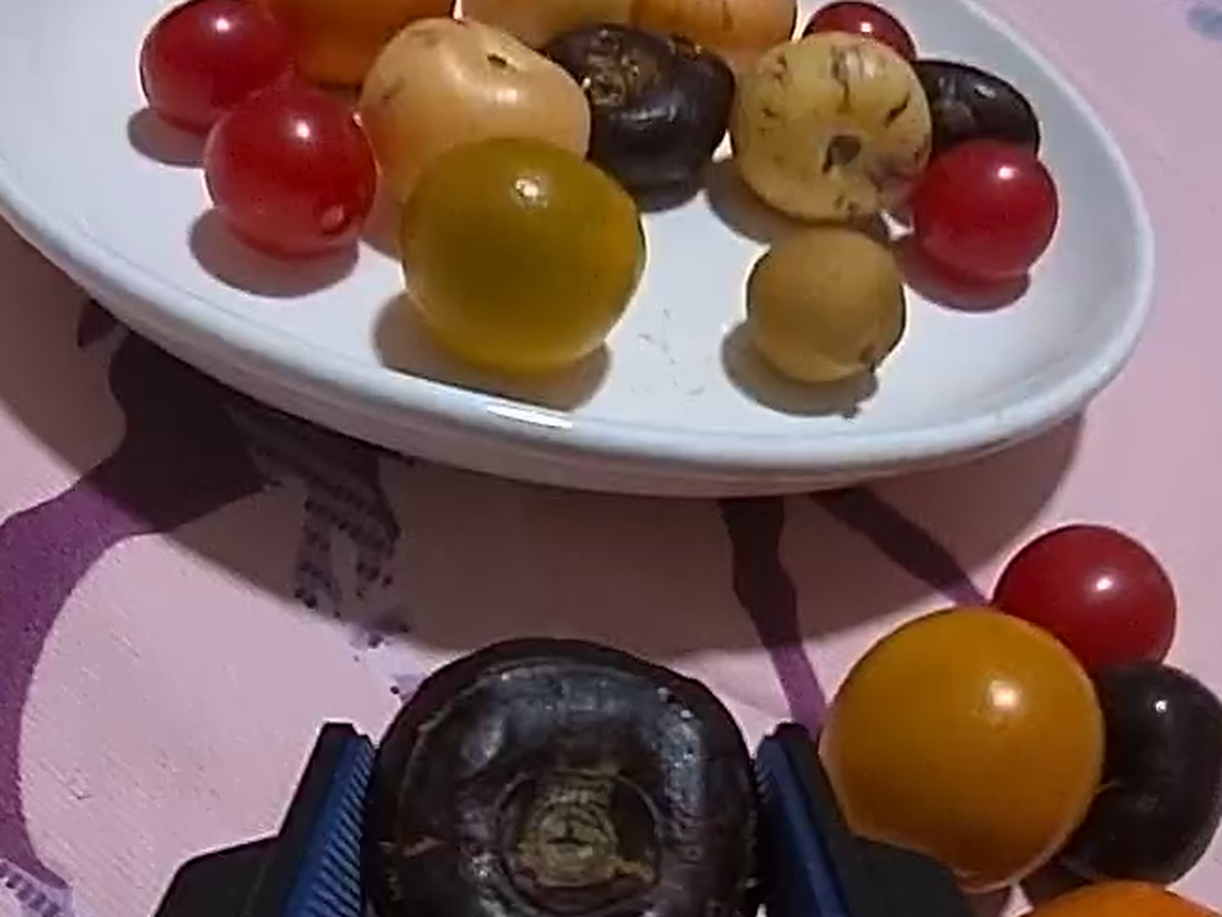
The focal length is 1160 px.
Question: which way does the orange near x=968, y=741 need to move to get to the dark wrinkled fruit near x=561, y=799? left or right?
Answer: left

Question: Does the yellow tomato near x=520, y=240 measure under 20 mm across?
Answer: no

Question: The yellow tomato near x=520, y=240 is where the dark wrinkled fruit near x=561, y=799 needs to go. Does it have to move closer to the camera or farther from the camera?
Answer: farther

Question: Going by the photo, to move the yellow tomato near x=520, y=240 to where the orange near x=968, y=741 is, would you go right or left?
Answer: right

Question: For the orange near x=968, y=741 to reach the yellow tomato near x=520, y=240, which vertical direction in the image does it need to move?
Answer: up

